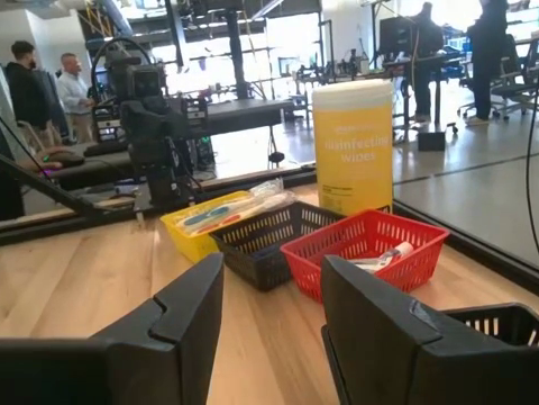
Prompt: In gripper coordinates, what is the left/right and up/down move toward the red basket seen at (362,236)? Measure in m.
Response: right 0.139; down 0.147

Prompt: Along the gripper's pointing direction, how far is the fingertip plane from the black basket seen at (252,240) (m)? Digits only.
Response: 0.366

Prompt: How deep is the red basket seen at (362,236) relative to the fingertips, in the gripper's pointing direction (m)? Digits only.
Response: 0.329

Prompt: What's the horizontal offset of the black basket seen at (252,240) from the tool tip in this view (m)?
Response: left 0.002

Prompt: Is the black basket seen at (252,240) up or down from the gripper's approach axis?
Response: down

